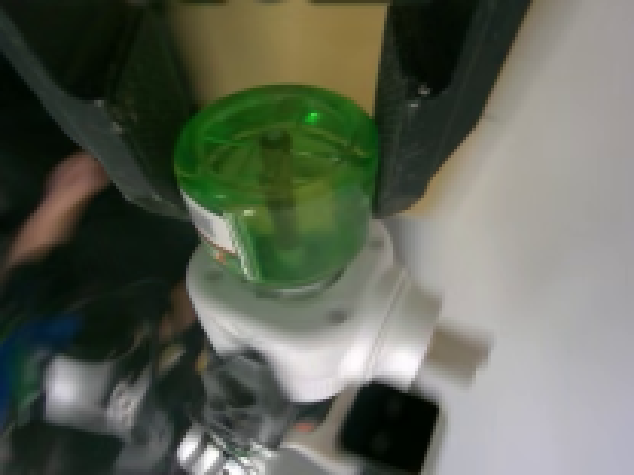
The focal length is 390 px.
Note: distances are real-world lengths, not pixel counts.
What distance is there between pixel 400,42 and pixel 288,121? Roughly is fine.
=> 1 inch
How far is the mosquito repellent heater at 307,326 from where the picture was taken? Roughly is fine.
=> 4 inches
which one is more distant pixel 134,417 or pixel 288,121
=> pixel 134,417
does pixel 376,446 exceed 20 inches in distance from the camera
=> no
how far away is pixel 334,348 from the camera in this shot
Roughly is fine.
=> 4 inches
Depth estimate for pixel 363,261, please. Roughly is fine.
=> 4 inches
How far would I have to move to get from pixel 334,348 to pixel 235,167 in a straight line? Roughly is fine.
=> 2 inches
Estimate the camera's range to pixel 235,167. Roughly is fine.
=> 3 inches
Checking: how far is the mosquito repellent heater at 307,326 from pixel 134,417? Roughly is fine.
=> 9 inches
